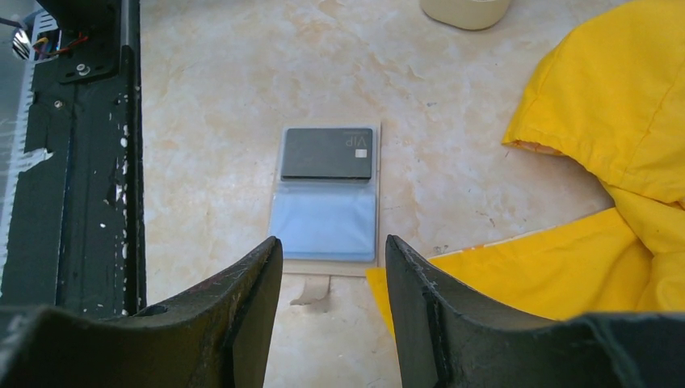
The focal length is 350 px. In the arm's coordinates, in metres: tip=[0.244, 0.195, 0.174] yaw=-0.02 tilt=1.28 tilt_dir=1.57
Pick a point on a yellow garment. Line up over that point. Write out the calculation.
Yellow garment: pixel (600, 113)
Where the gripper would land: (347, 297)
Error right in the picture: about 0.214 m
Error up in the picture: about 0.139 m
Picture right, in the arm's axes = (cos(yaw), sin(yaw)) = (cos(-0.02), sin(-0.02)) = (1.000, -0.020)
Picture up, in the arm's axes = (-sin(yaw), cos(yaw)) = (0.020, 1.000)
Move = error right * picture right + error up * picture up = 0.214 * (1.000, -0.020) + 0.139 * (0.020, 1.000) = (0.217, 0.135) m
New position = tip + move = (0.244, 0.195) + (0.217, 0.135) = (0.461, 0.330) m
Length of the move = sqrt(0.217^2 + 0.135^2) = 0.256 m
Already lined up (within 0.02 m)? 0.256 >= 0.02, so no
